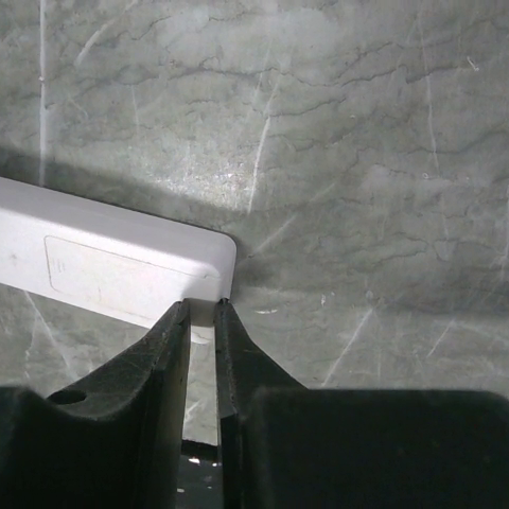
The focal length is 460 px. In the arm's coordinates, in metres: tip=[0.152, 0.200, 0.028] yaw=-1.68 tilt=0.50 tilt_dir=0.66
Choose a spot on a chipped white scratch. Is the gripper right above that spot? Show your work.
Chipped white scratch: pixel (368, 313)
Where the gripper would land: (223, 278)
Error right in the image ≈ 0.051 m
Error up in the image ≈ -0.003 m
Image right, in the arm's axes = (cos(yaw), sin(yaw)) = (cos(-1.68), sin(-1.68)) = (-0.109, -0.994)
Image up, in the arm's axes = (-sin(yaw), cos(yaw)) = (0.994, -0.109)
Move = error right * image right + error up * image up = 0.051 * (-0.109, -0.994) + (-0.003) * (0.994, -0.109) = (-0.009, -0.050) m
New position = tip + move = (0.152, 0.200) + (-0.009, -0.050) = (0.143, 0.150) m
Length of the move = sqrt((-0.009)^2 + (-0.050)^2) = 0.051 m
Lined up (within 0.02 m)? 0.051 >= 0.02, so no
